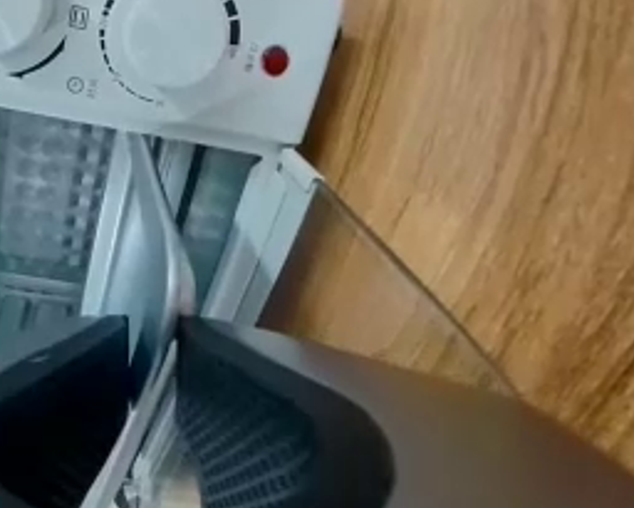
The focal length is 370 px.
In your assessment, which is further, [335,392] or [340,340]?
[340,340]

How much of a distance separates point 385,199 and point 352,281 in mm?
37

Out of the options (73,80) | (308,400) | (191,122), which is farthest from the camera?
(191,122)

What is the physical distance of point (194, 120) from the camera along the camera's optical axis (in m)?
0.14

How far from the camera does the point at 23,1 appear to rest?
0.230 feet

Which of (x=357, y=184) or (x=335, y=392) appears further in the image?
(x=357, y=184)

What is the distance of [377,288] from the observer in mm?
161

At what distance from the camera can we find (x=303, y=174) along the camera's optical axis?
152 mm

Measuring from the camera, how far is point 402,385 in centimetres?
8.7

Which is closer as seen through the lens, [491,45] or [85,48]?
[85,48]

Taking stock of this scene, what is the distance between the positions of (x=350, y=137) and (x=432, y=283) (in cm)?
7.5

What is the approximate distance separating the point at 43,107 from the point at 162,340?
94mm

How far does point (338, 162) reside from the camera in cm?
18.1

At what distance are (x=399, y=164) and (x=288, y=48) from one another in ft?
0.21

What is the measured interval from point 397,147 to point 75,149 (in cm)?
34.9

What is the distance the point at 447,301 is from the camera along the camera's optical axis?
0.14 m

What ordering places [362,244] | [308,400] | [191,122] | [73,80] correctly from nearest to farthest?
[308,400] → [73,80] → [191,122] → [362,244]

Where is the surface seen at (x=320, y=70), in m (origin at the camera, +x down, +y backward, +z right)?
(-0.075, -0.150, 0.005)

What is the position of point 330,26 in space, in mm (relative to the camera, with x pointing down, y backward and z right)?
(-90, -140, 11)

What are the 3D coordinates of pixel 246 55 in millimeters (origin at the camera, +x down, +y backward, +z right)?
(-75, -130, -23)

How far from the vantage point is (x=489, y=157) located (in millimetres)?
123

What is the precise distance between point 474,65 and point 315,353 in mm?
104

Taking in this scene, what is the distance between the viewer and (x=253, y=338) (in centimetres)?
10.1
